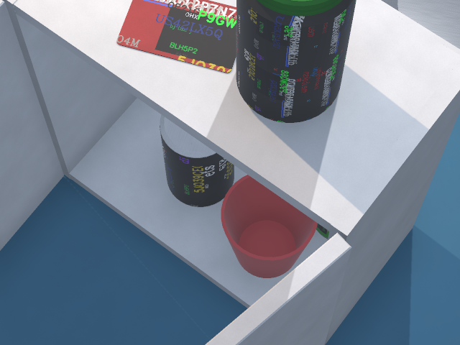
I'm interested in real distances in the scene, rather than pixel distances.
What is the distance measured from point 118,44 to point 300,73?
6.29 inches

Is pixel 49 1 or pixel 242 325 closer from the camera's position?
pixel 242 325

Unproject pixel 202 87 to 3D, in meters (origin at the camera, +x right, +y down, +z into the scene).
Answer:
(-0.020, -0.060, 0.785)

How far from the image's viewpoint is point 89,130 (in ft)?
3.515

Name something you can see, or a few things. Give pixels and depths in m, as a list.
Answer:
- cup (264, 228): 1.063 m

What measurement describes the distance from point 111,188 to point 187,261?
0.105 m

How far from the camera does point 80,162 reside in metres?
1.097

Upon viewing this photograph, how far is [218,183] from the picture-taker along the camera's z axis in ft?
3.390

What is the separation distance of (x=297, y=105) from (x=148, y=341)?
37.6cm

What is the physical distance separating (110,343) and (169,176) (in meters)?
0.165

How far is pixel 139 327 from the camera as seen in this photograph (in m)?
1.042

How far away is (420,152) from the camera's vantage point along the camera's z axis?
0.803m

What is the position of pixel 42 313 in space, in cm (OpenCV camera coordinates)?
(-17.6, 13.3, 104.7)

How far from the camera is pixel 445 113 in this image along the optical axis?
2.594 ft

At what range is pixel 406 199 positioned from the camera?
2.953ft

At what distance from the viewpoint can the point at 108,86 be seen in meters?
1.049

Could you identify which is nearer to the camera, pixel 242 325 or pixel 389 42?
pixel 242 325

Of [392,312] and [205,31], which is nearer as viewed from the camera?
[205,31]
